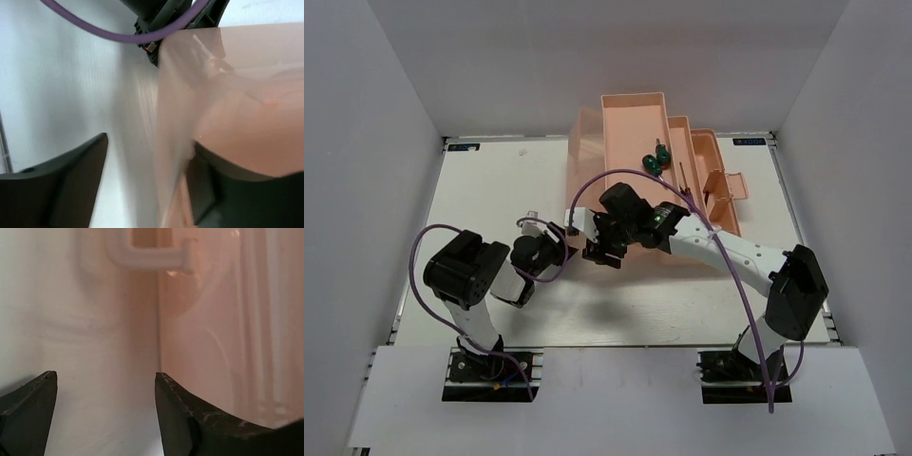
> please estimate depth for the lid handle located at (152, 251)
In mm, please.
about 182 mm
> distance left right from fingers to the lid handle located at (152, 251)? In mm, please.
right 32 mm
